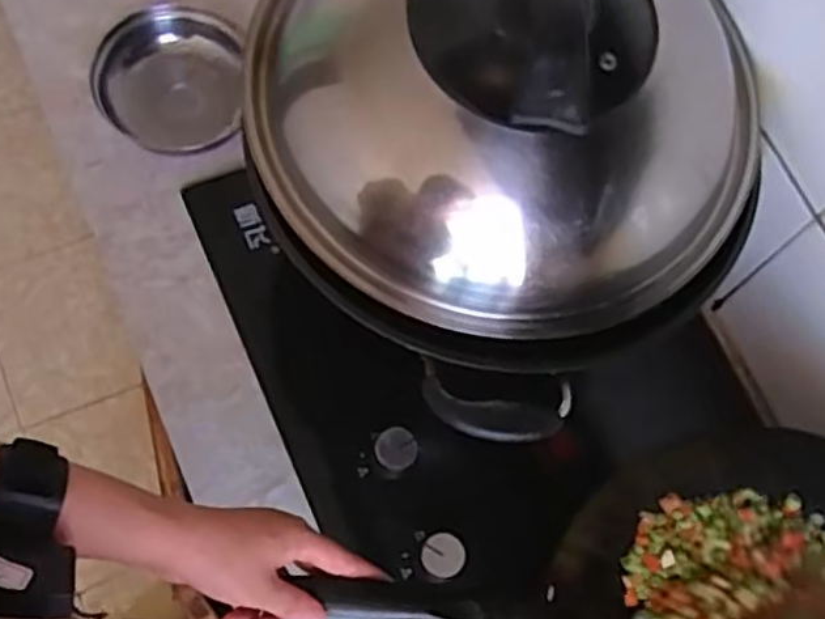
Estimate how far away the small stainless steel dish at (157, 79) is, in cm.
77.3
